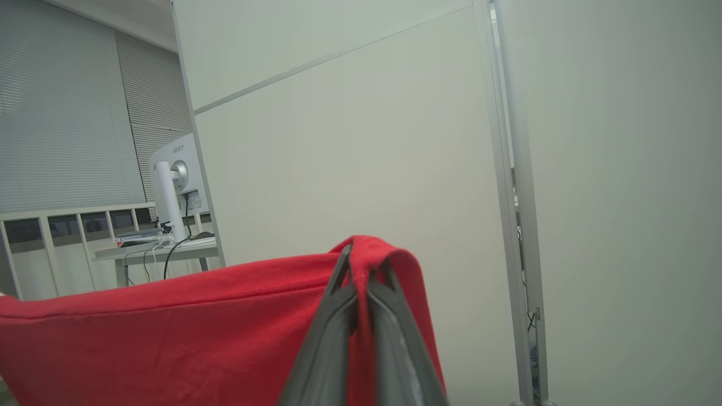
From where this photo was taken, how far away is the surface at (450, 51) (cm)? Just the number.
62.6

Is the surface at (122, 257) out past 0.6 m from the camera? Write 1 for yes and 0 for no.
1

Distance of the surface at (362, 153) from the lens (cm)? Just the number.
76.1

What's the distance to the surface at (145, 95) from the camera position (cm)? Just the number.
253.2

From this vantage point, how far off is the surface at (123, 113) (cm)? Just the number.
237.8

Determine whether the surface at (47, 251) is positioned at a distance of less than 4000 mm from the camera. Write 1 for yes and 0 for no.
1

